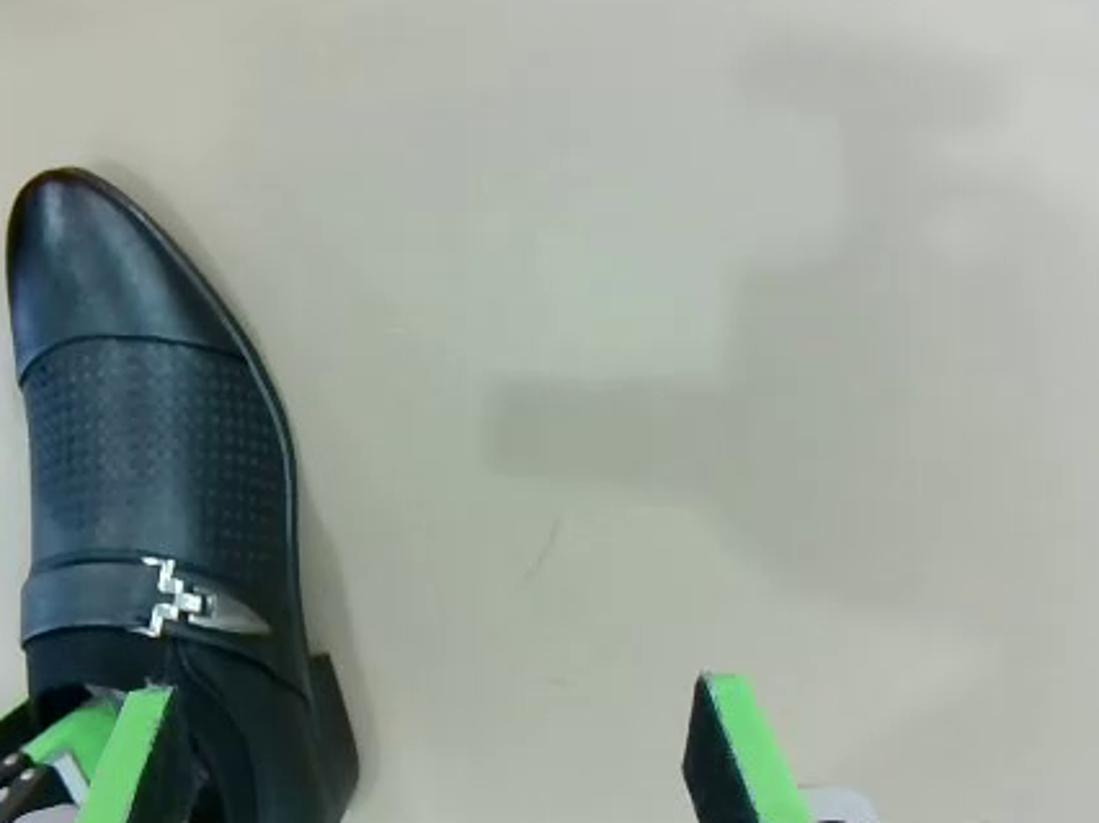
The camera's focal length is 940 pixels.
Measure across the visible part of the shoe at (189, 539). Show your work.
Actual size: about 9.3 cm
Opposite edges: (32, 572), (295, 517)
Size in pixels = sqrt((295 - 32)^2 + (572 - 517)^2) = 269 px
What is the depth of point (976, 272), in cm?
25.2
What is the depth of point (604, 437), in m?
0.302
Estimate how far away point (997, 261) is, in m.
0.249
